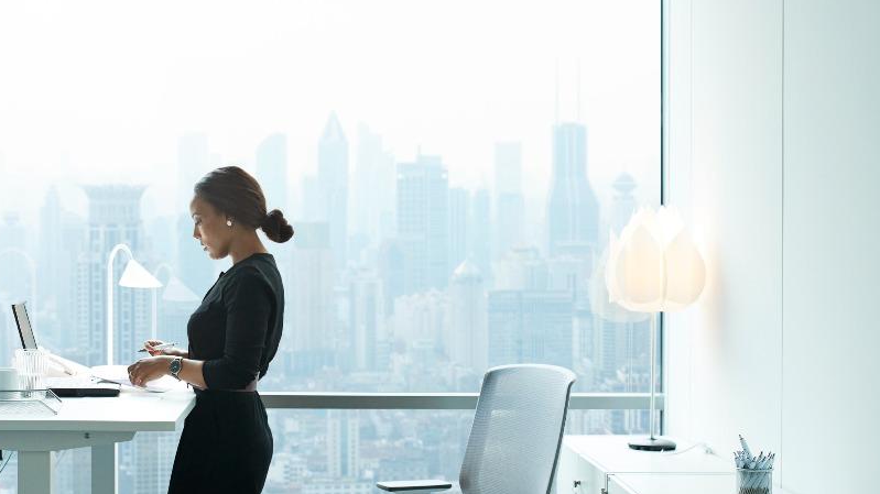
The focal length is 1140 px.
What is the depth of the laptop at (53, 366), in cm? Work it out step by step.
Endpoints: (11, 305), (116, 395)
Physical size ~ 41.7 cm
Size in the image = sqrt((116 - 11)**2 + (395 - 305)**2) = 138 px
Distance from the camera = focal length * physical size / size in the image = 1140 * 41.7 / 138 = 344.5 cm
